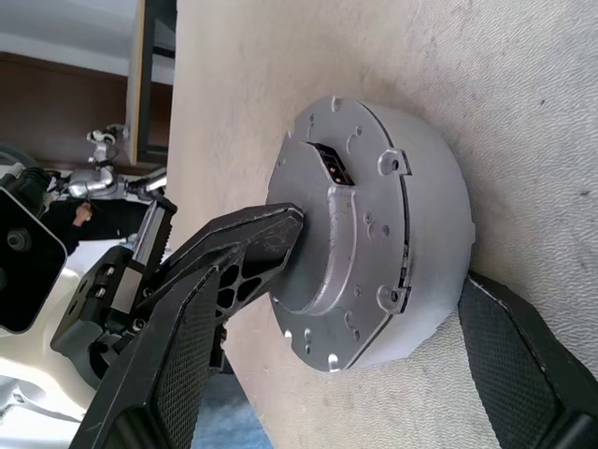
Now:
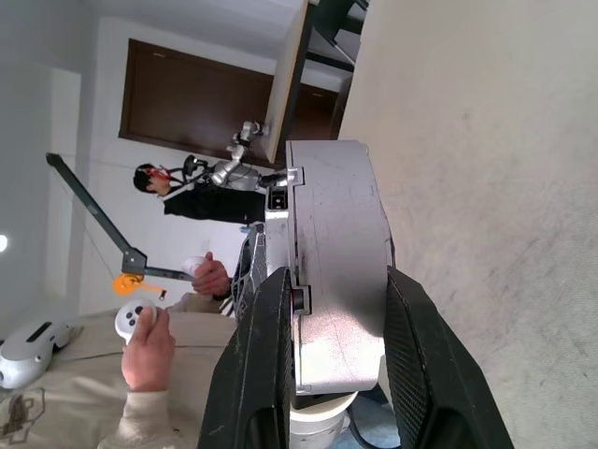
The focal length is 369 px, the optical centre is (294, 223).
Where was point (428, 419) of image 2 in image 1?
on the gripper
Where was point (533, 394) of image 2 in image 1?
hidden
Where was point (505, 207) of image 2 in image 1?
[265, 114]
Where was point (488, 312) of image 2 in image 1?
hidden
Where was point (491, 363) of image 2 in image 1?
hidden
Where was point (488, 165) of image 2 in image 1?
[255, 82]
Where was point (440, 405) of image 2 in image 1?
on the gripper
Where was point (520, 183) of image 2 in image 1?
[272, 87]
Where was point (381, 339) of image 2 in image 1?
on the gripper
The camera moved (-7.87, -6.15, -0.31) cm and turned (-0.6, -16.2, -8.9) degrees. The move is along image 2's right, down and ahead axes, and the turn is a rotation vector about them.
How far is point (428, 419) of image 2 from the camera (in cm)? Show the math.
Same point in image 1: it moves with the camera, so can't triangulate
Estimated depth ≈ 6.4 cm
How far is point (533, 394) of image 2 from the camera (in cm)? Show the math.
Same point in image 1: hidden, so can't triangulate
Estimated depth ≈ 20.2 cm
